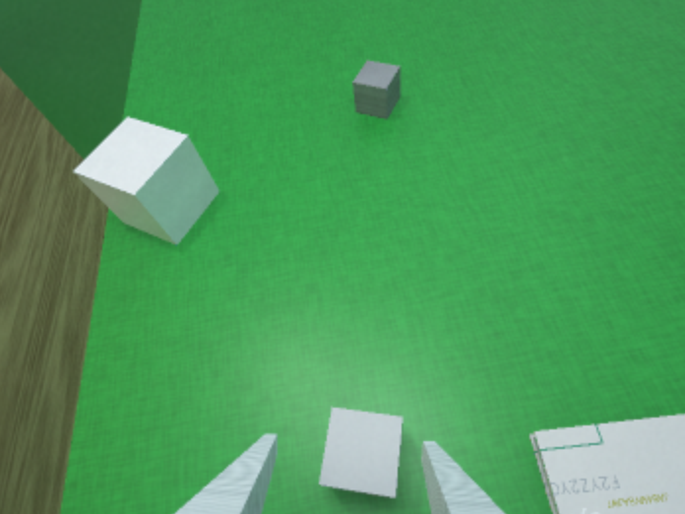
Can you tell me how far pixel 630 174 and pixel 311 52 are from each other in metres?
0.326

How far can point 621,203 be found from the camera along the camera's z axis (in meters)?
0.297

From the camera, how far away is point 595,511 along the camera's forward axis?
18.9 cm

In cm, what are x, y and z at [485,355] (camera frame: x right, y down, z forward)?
(9.1, 6.3, 24.9)

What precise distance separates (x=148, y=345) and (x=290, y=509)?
0.148m

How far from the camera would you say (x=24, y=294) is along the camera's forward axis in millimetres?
658

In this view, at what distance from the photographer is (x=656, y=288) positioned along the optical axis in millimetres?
259

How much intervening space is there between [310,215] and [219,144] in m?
0.128

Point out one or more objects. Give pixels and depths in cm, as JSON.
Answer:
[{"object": "cube", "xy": [376, 89], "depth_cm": 35.6}, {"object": "block", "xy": [363, 451], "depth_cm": 19.4}]

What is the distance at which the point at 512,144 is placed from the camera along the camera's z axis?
0.342m

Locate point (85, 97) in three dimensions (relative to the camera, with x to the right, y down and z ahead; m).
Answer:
(-1.203, -0.737, 1.985)

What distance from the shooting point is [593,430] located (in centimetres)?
20.9

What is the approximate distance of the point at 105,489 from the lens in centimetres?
23.5

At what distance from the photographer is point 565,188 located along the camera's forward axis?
1.021 feet
